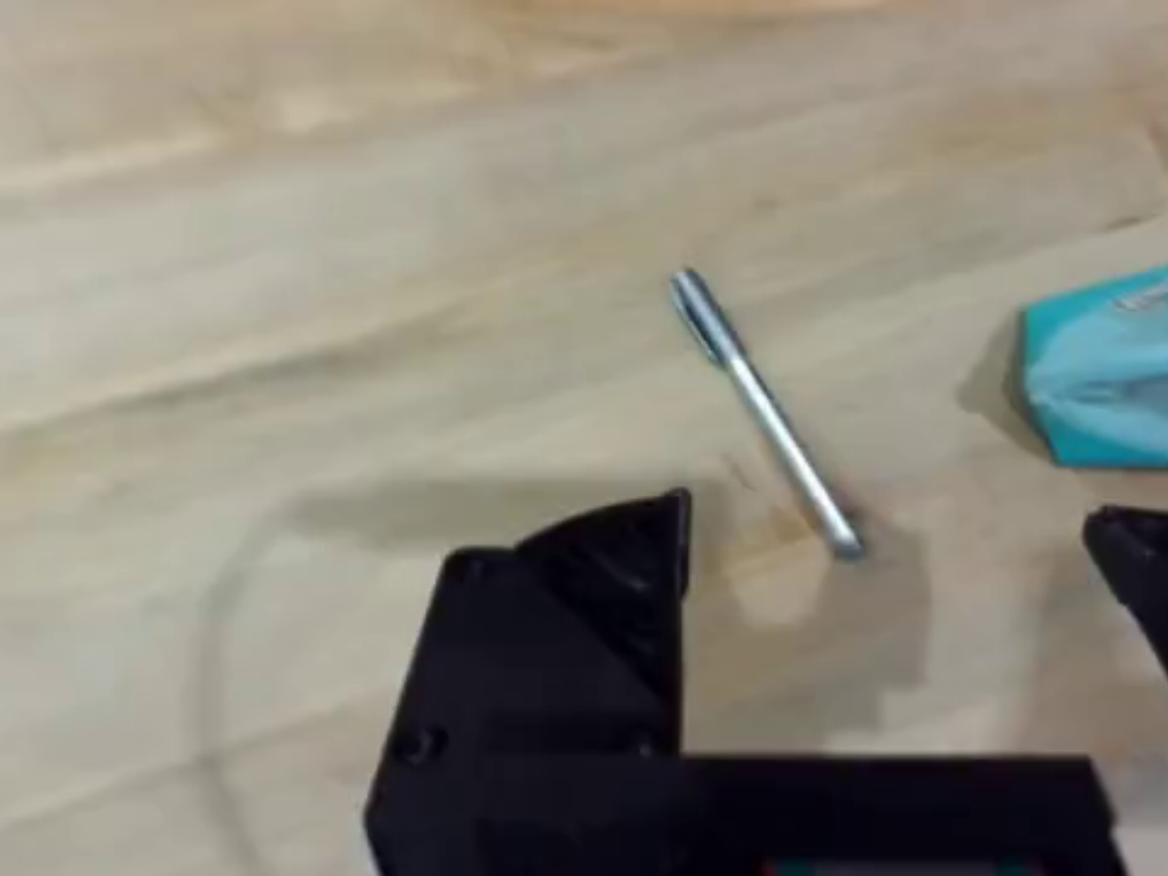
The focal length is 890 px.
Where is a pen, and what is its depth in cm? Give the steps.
Position in the image: (702, 315)
Edges: (676, 273), (849, 558)
Apparent size = √((849 − 676)² + (558 − 273)²) = 333 px
True size ≈ 14.2 cm
Depth = focal length × true size ÷ apparent size = 890 × 14.2 ÷ 333 = 38.0 cm
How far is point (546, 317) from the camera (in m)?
0.372
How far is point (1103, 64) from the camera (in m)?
0.435
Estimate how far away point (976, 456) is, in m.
0.396
